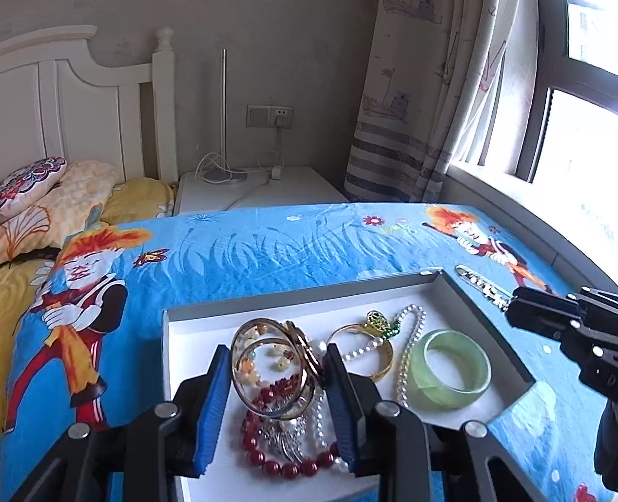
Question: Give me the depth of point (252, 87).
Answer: 959 mm.

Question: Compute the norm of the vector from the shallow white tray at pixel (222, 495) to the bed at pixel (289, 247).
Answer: 290 mm.

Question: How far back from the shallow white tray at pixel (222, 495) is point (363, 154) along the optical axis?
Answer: 802 mm.

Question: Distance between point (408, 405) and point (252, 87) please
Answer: 1072 mm.

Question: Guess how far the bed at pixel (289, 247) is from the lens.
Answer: 378 mm.

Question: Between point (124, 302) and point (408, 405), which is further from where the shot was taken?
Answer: Point (124, 302).

